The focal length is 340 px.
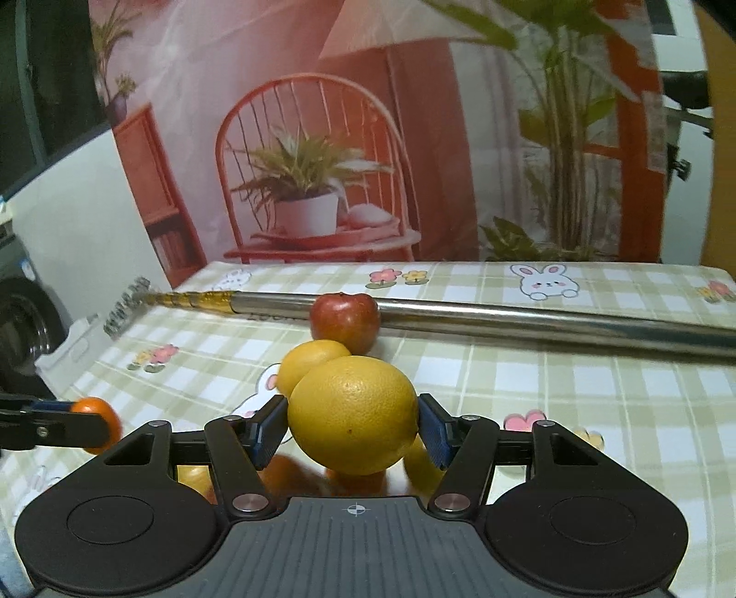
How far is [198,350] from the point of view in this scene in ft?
1.265

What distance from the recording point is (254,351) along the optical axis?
0.360 metres

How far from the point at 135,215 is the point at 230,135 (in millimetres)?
795

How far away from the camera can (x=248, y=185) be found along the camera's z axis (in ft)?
2.202

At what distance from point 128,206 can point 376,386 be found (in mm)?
1402

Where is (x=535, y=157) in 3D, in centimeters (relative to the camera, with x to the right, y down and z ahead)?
(30.8, -27.7, 47.1)

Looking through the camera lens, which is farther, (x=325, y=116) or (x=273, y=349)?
(x=325, y=116)

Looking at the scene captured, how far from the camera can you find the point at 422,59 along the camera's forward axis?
43.3cm

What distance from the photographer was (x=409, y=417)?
12.6 centimetres

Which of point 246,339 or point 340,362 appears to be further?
point 246,339

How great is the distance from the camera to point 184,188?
714mm

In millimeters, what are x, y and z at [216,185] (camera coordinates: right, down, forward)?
(-306, -308, 691)

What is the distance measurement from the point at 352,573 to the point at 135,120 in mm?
963

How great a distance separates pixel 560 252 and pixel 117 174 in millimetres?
1448

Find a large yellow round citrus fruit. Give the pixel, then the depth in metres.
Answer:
(353,414), 0.119 metres

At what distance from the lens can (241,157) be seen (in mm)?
634

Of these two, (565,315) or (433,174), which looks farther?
(433,174)

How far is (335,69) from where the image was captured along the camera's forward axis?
48.1 cm
